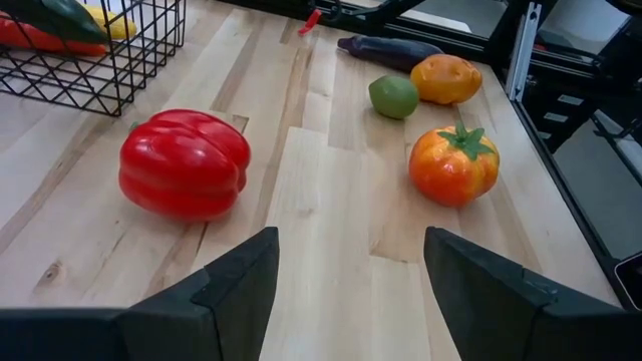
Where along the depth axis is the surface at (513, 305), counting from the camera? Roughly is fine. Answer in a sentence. The depth of the surface at (513, 305) is 6 cm.
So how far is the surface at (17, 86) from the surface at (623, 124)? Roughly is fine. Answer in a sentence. Measured in 3D, the distance from the surface at (17, 86) to the surface at (623, 124) is 336 cm.
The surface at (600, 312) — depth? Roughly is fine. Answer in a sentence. Seen from the camera, the surface at (600, 312) lies at a depth of 5 cm.
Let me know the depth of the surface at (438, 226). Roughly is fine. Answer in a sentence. Relative to the camera, the surface at (438, 226) sits at a depth of 30 cm.
